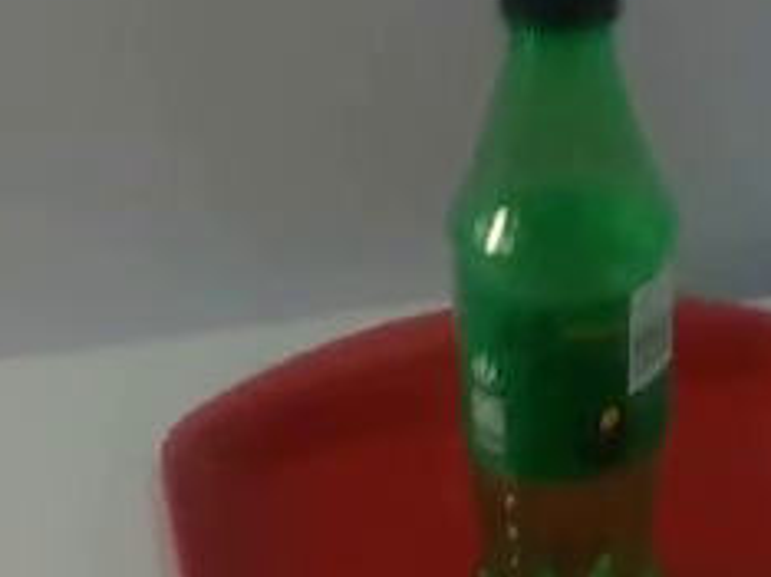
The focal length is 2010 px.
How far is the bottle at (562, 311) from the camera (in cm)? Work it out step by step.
Physical size ≈ 5.7 cm
Endpoints: (456, 311), (670, 311)
Size in pixels = 670 - 456 = 214 px
Depth = focal length * physical size / size in pixels = 2010 * 5.7 / 214 = 53.5 cm
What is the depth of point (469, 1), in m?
0.718
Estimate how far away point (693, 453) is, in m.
0.716
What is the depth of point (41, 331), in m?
0.772
